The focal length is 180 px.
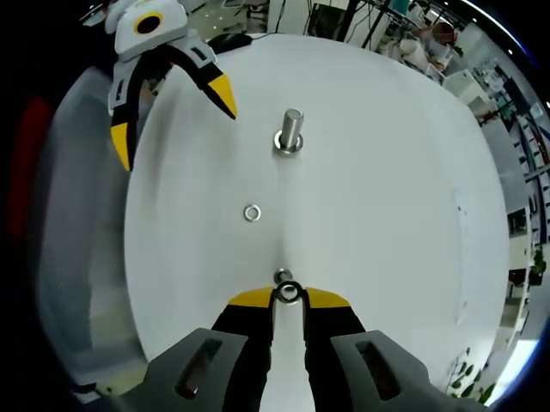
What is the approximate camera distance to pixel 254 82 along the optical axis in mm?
252

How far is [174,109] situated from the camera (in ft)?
0.75

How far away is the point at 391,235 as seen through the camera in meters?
0.22

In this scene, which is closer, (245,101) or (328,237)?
(328,237)

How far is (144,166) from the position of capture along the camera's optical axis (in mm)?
206

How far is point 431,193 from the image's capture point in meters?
0.24

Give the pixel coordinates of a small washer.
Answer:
(288, 292)

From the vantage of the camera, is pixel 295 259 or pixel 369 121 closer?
pixel 295 259

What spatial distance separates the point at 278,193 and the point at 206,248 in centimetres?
10.5

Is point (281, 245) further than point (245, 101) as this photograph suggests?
No

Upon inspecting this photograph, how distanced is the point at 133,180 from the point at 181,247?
0.435ft

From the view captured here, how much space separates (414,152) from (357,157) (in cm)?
14.0

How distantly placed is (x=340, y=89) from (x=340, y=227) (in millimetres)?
249

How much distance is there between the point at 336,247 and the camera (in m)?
0.21

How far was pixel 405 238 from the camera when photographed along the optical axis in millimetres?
217

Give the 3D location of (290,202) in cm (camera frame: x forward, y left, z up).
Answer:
(21.3, -1.1, 0.9)

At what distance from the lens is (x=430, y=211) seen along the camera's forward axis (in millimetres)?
232

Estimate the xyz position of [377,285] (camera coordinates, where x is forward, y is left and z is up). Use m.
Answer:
(0.200, -0.126, -0.098)
